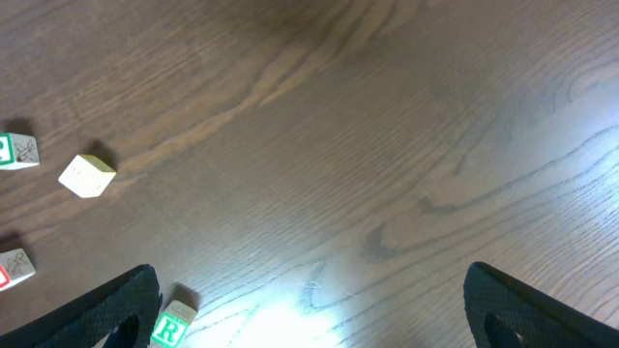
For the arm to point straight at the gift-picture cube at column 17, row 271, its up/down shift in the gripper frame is 141 mm down.
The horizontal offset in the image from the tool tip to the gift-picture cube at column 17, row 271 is 280 mm left.
